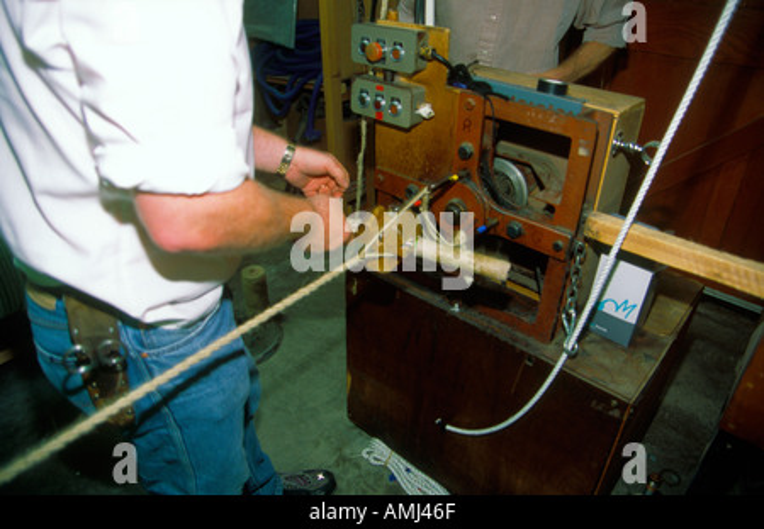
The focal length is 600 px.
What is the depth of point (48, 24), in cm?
81.2
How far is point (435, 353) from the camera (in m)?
1.482
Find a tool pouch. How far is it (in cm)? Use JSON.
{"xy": [99, 356], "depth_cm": 106.5}
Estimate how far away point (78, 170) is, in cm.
91.3
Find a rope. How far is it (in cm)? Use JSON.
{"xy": [403, 470], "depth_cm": 175.3}
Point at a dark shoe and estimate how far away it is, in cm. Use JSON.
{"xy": [309, 482], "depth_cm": 168.3}
